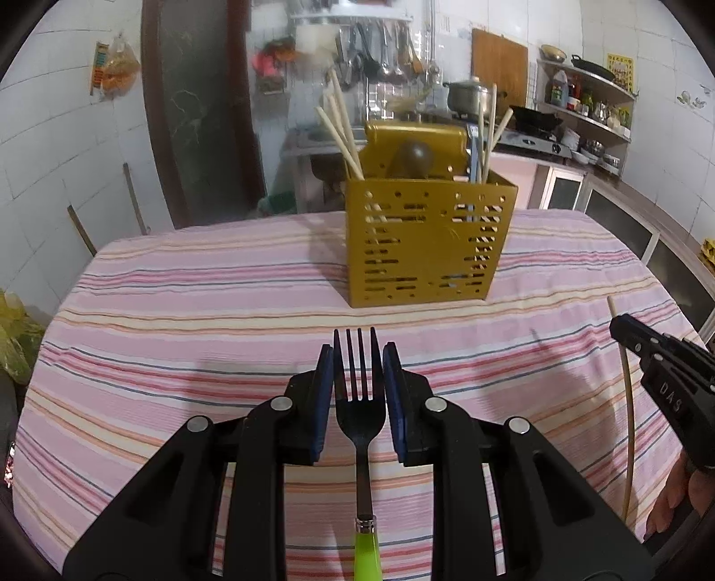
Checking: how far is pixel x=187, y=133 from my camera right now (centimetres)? 113.1 cm
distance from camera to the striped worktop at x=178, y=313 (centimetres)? 25.3 cm
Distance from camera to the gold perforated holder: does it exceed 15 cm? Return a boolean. True
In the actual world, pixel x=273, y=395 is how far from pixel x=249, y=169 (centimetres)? 146.4 cm
